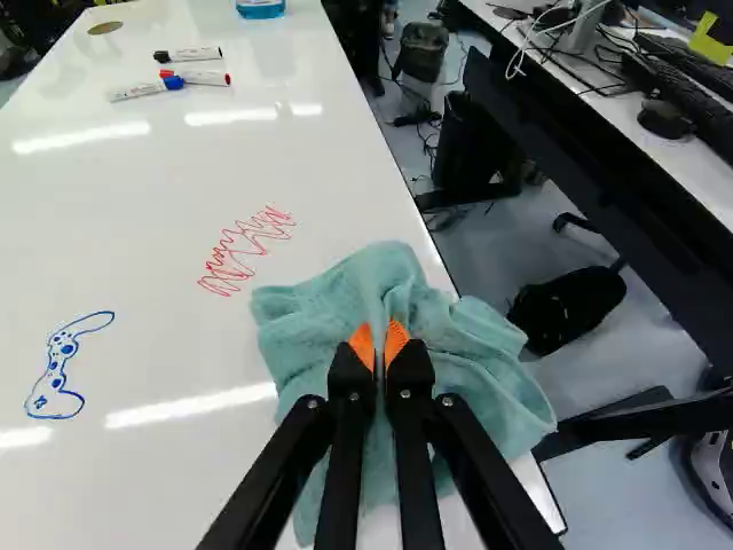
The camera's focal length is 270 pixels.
* **camera-to-jagged red scribble at (243,248) distance:** 28.2 centimeters
* **true distance the table at (138,229) to the jagged red scribble at (243,248):** 11.9 centimeters
* **the towel at (308,343) camera depth:** 20.0 centimeters
* **distance camera to the table at (138,229):** 28.8 centimeters
* **camera depth of pixel (440,188):** 147.3 centimeters
* **pixel (317,262) z-depth:** 27.7 centimeters
